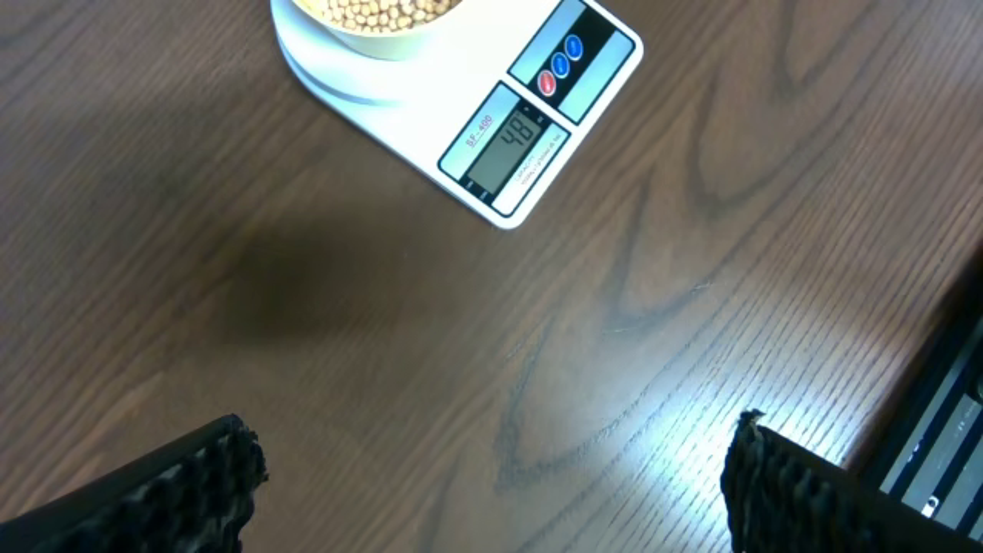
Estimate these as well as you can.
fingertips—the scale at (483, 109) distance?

Something like 25.1 cm.

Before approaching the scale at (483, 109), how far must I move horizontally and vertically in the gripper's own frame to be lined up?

The gripper should go 0.8 cm to the left and 3.0 cm up.

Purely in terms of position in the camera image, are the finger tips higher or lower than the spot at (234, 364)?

The finger tips are lower in the camera image.

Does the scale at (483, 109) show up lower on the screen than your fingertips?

No.

